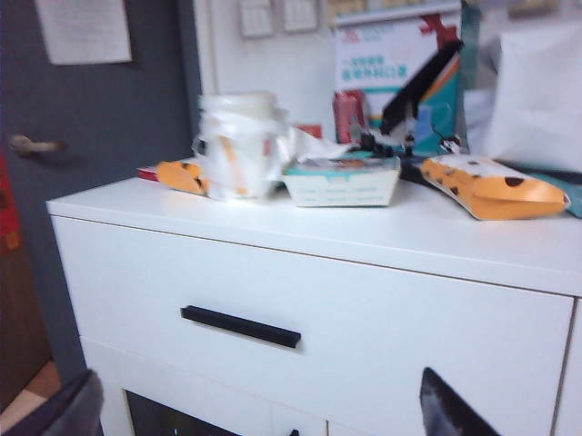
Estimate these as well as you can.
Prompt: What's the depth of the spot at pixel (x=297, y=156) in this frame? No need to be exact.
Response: Around 55 centimeters.

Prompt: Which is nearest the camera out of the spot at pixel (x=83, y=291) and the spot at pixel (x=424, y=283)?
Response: The spot at pixel (x=424, y=283).

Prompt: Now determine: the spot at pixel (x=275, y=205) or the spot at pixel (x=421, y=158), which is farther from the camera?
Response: The spot at pixel (x=421, y=158).

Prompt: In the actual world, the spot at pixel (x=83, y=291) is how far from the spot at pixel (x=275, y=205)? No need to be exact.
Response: Around 31 centimeters.

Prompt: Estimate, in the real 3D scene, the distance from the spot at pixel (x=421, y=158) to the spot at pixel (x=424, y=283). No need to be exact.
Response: Around 33 centimeters.

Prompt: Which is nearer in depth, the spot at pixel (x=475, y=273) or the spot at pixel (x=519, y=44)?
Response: The spot at pixel (x=475, y=273).

